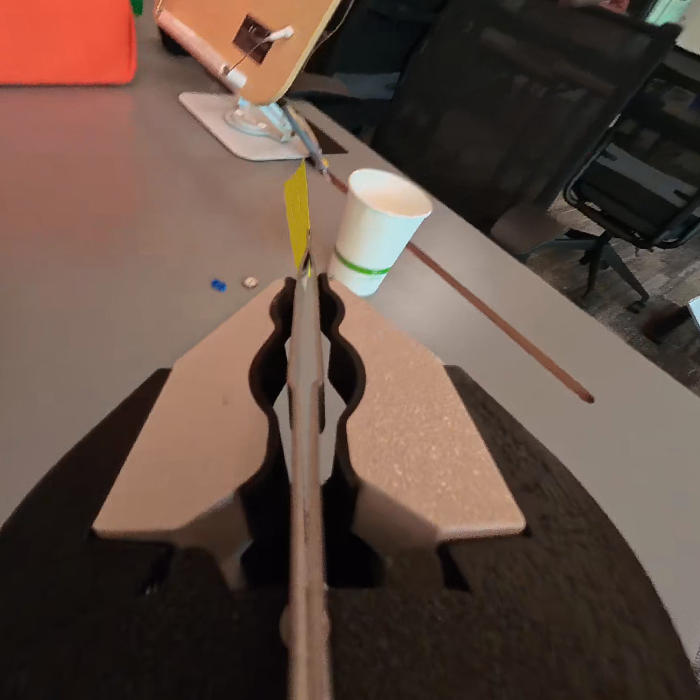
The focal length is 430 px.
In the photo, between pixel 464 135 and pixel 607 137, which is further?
pixel 607 137

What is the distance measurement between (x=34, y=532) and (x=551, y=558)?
7.4 centimetres

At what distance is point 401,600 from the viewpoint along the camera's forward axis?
0.05m

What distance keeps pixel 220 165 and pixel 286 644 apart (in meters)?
0.63

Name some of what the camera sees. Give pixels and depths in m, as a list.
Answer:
- tabletop [20, 315]: 0.317 m
- white stand [225, 125]: 0.659 m

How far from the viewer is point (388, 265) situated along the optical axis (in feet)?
1.51

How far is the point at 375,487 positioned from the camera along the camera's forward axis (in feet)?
0.23

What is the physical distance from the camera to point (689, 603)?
0.36 metres

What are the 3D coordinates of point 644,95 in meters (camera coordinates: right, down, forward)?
(1.184, -1.047, 1.828)

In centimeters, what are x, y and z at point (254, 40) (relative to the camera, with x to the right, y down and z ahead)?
(-12.2, -38.8, 50.9)

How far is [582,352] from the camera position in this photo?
56.1 cm

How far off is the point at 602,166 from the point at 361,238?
2.08 meters

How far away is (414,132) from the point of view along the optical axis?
1048mm

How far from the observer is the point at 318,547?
0.224 feet

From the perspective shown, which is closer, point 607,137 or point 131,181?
point 131,181

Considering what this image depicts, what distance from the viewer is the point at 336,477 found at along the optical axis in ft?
1.05

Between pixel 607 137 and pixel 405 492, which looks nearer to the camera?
pixel 405 492

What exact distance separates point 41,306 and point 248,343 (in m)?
0.33
